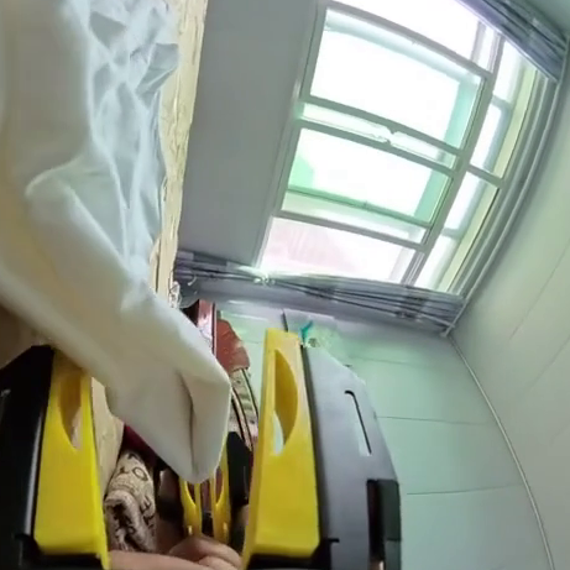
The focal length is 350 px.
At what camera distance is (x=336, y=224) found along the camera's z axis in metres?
2.658

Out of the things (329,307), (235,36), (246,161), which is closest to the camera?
(235,36)

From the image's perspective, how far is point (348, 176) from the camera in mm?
2502

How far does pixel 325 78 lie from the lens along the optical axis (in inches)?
81.89

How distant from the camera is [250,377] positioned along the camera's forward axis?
2013mm

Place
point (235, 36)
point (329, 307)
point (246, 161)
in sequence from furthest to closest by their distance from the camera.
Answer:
1. point (329, 307)
2. point (246, 161)
3. point (235, 36)

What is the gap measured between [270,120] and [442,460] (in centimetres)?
232.7

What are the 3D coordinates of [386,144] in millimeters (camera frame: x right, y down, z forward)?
(742, -973, 2380)

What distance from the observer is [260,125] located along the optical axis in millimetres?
2077

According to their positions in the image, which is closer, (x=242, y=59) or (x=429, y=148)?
(x=242, y=59)

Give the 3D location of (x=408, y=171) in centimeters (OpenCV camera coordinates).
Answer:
(94.6, -84.2, 255.5)

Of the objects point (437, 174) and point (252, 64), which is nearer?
point (252, 64)

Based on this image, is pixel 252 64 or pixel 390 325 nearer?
pixel 252 64

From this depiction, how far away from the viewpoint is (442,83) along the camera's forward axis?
2.217 metres

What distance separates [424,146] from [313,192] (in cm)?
90.8

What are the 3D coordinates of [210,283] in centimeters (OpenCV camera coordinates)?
(-53.0, -1.5, 249.8)

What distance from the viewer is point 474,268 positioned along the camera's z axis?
9.797 feet

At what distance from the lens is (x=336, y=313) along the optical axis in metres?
2.869

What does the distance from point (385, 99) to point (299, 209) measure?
0.986 meters

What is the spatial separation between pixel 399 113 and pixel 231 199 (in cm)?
132.5

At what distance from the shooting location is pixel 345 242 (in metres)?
2.824

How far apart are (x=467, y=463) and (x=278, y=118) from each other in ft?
8.118

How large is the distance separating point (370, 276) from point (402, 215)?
1.933ft
